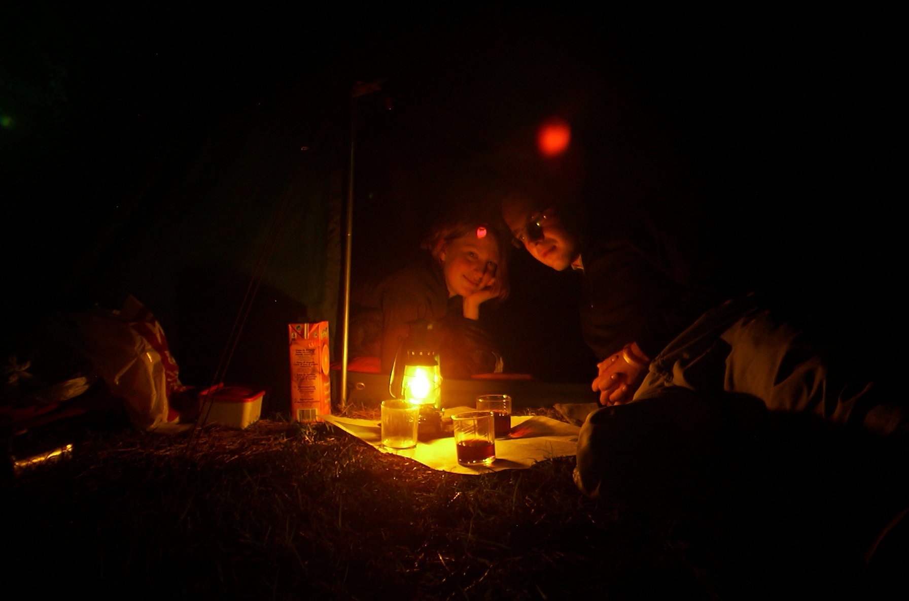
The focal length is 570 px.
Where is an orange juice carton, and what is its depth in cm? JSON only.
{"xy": [309, 372], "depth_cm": 132.6}
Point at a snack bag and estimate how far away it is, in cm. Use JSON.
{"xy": [132, 362], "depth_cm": 117.4}
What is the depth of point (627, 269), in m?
1.387
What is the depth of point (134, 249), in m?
1.262
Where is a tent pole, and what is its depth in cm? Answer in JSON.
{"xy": [348, 257], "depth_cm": 151.1}
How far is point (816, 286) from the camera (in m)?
1.117
